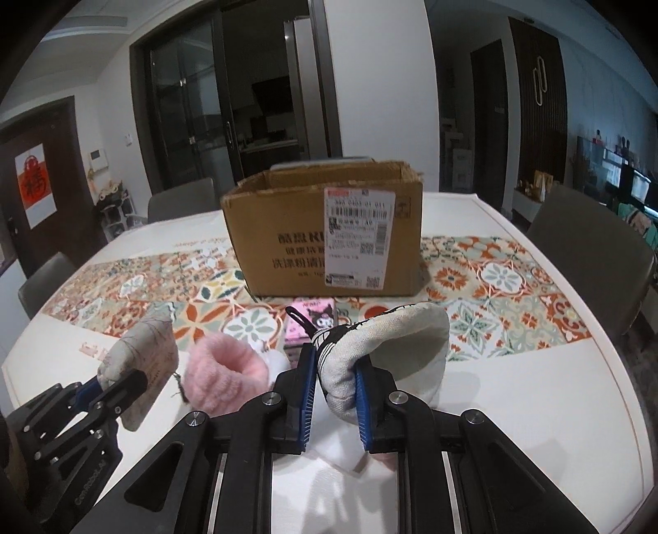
Is the spot at x=128, y=228 nearer to the camera than the spot at x=292, y=495, or the other way round? Format: JSON
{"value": "spot at x=292, y=495"}

From the camera, how far is the spot at x=347, y=314 in cm? Format: JSON
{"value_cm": 30.6}

the camera and the spot at x=292, y=80 less than 100 cm apart? Format: JSON
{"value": false}

Which one's further back, the spot at x=316, y=306 or the spot at x=467, y=158? Format: JSON
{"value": "spot at x=467, y=158"}

